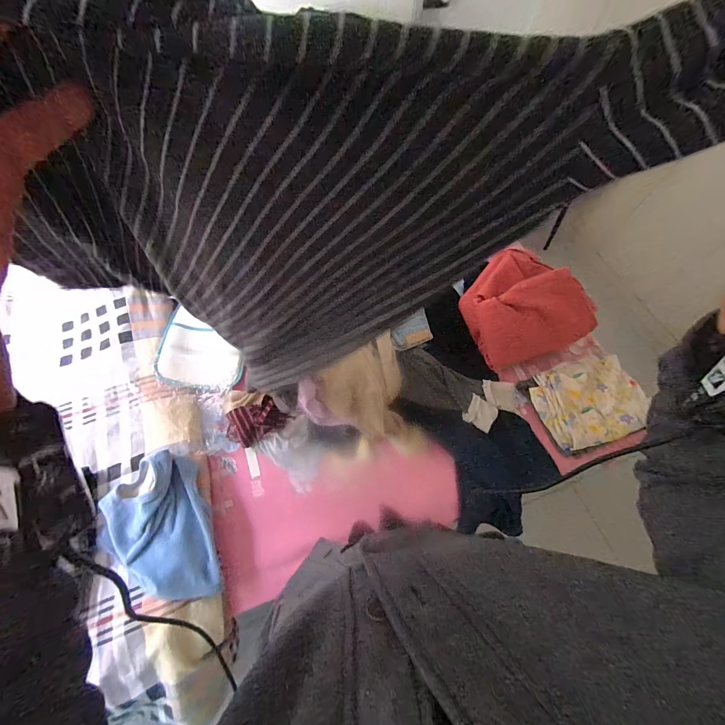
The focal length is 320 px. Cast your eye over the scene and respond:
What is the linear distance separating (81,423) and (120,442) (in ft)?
0.38

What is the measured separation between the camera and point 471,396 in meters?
0.87

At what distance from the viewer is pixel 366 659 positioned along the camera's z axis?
0.18m

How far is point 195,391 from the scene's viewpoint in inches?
31.77

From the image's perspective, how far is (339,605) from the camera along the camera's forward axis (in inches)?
8.68

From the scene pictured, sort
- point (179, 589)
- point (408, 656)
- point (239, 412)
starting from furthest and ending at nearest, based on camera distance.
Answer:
point (239, 412) > point (179, 589) > point (408, 656)

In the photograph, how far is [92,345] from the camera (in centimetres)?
83.9

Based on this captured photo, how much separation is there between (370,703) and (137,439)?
79.4 centimetres

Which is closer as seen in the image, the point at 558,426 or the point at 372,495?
the point at 372,495

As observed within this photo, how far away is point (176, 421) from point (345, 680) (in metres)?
0.73

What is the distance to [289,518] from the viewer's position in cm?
77.8

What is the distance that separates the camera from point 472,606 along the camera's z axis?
19.9cm

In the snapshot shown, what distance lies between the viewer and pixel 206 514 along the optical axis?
0.70 meters

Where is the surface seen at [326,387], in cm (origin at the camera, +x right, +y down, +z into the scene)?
(-8.5, 6.0, 76.5)

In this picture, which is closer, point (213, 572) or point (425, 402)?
point (213, 572)

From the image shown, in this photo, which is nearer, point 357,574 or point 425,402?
point 357,574

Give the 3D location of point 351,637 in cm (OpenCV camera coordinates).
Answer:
(-0.7, 16.4, 19.4)

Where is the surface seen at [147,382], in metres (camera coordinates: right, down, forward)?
(-0.518, 0.049, 0.783)

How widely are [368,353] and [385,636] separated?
62.0 centimetres

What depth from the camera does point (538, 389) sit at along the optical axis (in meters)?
0.89

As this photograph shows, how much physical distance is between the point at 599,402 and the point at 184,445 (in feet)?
3.51

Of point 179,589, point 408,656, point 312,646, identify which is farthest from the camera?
point 179,589

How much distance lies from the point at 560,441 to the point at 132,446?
3.470ft
